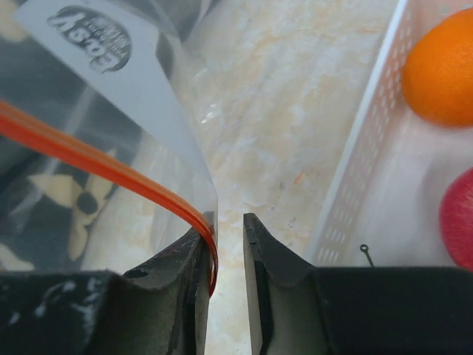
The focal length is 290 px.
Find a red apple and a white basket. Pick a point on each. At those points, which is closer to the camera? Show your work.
Red apple: pixel (455, 214), depth ≈ 16.6 cm
White basket: pixel (400, 163), depth ≈ 24.2 cm
Compare the depths: 16.6 < 24.2
Closer: red apple
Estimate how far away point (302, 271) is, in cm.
7.7
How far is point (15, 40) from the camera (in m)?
0.308
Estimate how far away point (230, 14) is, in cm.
39.1
